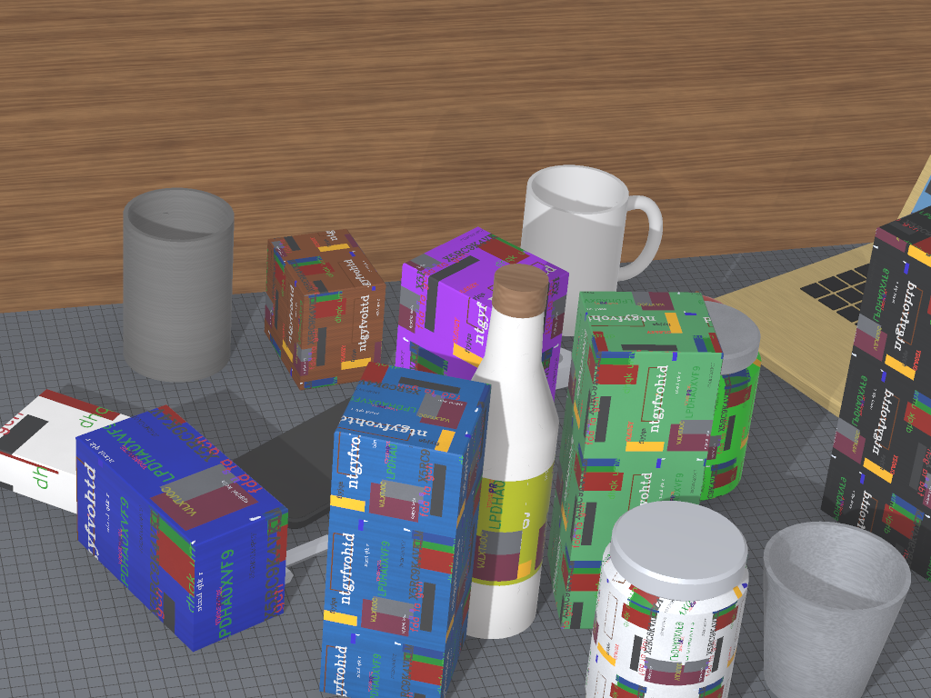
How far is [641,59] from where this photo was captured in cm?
383.3

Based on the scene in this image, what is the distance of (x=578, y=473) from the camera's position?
1325mm

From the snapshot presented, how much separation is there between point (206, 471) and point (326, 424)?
0.604 ft

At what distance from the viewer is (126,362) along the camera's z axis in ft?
5.192

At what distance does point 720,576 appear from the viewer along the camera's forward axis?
1240 millimetres

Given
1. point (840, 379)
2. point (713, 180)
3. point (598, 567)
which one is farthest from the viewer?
point (713, 180)

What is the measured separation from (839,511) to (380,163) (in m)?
2.037

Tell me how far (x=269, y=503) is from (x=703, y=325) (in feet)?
0.880

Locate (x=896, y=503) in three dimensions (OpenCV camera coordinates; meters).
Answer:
(0.270, 0.096, 1.446)

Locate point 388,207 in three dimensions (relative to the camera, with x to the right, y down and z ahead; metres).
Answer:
(-0.111, -0.204, 3.341)

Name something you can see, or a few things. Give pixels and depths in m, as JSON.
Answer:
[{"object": "box", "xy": [628, 427], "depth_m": 1.302}, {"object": "cup", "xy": [822, 634], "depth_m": 1.291}]

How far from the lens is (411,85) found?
368.2 cm

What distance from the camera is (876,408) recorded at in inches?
56.46

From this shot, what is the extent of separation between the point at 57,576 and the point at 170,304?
0.230 meters

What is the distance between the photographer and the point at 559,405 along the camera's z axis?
158.1 cm

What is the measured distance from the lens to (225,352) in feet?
5.192

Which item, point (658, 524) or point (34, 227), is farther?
point (34, 227)

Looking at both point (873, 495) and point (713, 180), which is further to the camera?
point (713, 180)
